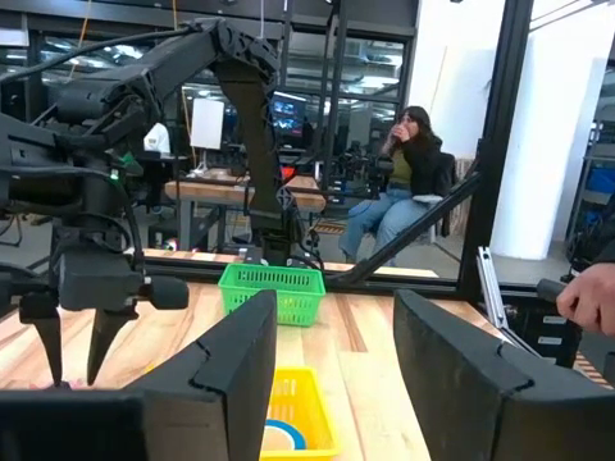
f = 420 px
**Give the distance from the end effector fingertips to the yellow basket at (299, 409). Tell me briefly.**
Around 31 cm to the yellow basket at (299, 409).

